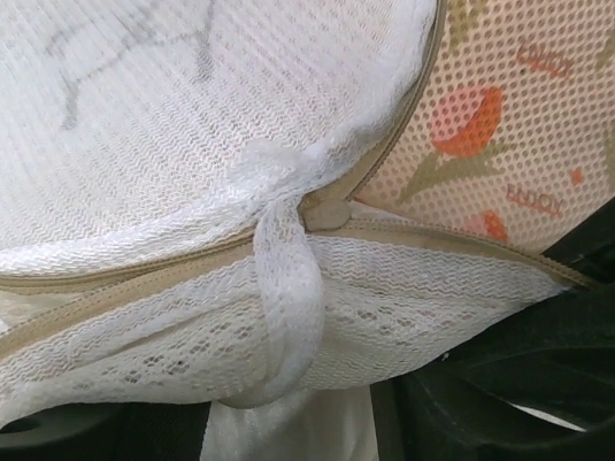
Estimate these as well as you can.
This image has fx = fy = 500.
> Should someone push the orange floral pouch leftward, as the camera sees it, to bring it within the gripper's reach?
Yes.
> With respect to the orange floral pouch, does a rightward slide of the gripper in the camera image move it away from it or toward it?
Toward it.
